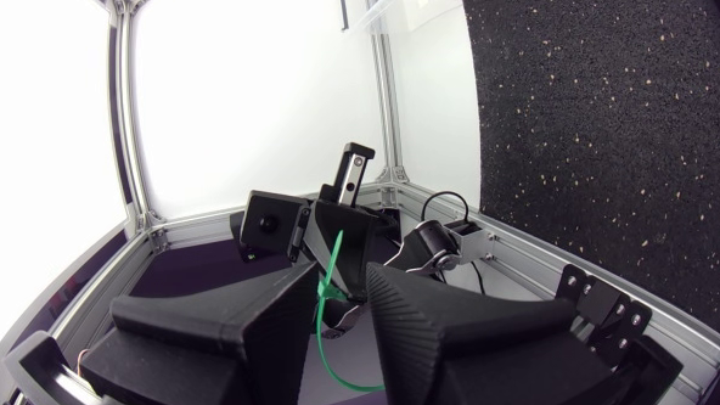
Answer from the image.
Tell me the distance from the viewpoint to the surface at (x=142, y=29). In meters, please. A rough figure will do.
0.48 meters.
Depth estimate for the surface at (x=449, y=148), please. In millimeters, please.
580 millimeters.
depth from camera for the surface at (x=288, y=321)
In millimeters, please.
70 millimeters.
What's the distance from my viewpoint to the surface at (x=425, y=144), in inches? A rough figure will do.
26 inches.
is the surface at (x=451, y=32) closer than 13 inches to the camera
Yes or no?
No.
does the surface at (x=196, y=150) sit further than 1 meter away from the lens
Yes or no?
No.
